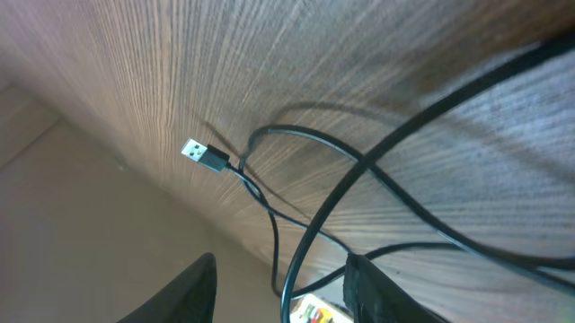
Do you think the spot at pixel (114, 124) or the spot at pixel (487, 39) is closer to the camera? The spot at pixel (487, 39) sits closer.
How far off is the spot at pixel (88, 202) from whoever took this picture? Its depth is about 58.5 cm.
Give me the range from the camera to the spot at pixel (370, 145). 11.1 cm from the camera.
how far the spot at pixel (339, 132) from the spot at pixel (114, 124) About 32.5 cm apart.
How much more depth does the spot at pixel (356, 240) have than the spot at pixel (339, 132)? Approximately 9.3 cm.
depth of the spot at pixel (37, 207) I'd say 55.5 cm.
